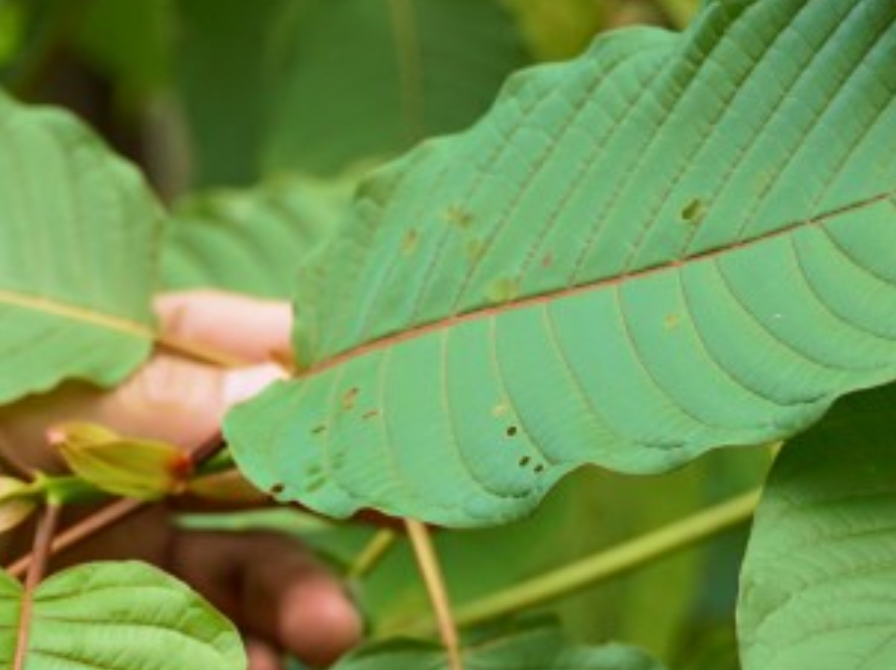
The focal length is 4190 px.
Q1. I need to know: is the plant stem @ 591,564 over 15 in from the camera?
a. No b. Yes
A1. b

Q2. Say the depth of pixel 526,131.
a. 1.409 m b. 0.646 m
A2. b

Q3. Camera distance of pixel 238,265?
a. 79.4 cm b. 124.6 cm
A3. a

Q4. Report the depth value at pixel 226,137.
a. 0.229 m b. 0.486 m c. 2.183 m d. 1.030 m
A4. d

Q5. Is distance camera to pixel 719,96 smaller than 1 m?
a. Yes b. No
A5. a

